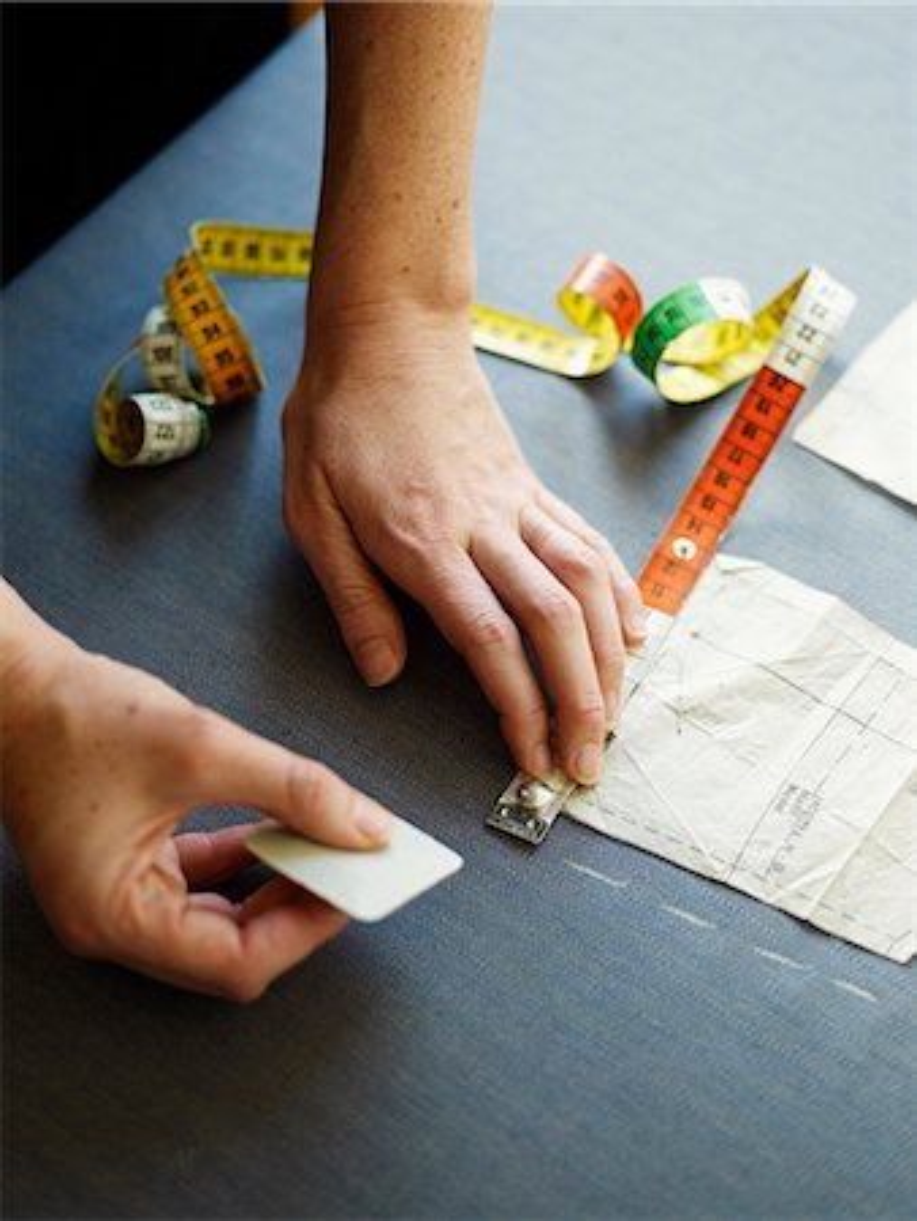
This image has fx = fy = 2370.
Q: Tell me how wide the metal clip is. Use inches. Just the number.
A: 0.9
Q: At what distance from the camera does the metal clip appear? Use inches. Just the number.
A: 32.3
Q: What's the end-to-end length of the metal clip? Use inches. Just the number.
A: 1.3
